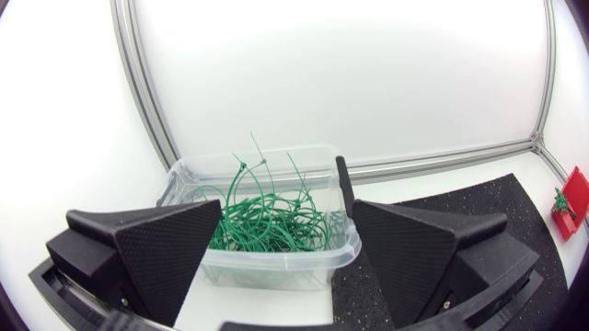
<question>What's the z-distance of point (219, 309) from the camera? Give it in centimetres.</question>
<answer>26.4 centimeters.</answer>
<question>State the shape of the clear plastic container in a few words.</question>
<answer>Rectangular with rounded corners</answer>
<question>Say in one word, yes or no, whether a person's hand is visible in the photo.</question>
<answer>No</answer>
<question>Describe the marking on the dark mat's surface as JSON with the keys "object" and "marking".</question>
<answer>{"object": "dark mat", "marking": "small light speckles"}</answer>
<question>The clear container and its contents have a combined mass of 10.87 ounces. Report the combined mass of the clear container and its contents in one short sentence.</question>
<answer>The clear container and its contents have a combined mass of 10.87 ounces.</answer>
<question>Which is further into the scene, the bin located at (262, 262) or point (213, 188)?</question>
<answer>Point (213, 188).</answer>
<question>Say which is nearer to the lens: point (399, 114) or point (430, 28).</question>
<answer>Point (430, 28).</answer>
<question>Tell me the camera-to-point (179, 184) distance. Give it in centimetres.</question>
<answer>33.1 centimeters.</answer>
